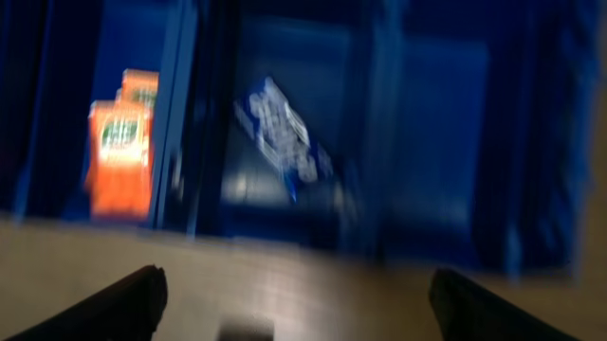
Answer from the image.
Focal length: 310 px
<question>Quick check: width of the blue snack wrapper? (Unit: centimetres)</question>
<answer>approximately 3.6 cm</answer>
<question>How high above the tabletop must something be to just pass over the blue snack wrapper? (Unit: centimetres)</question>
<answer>approximately 1.6 cm</answer>
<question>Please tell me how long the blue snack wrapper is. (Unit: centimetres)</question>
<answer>approximately 7.8 cm</answer>
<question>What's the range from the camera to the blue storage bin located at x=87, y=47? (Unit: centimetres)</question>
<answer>approximately 19.6 cm</answer>
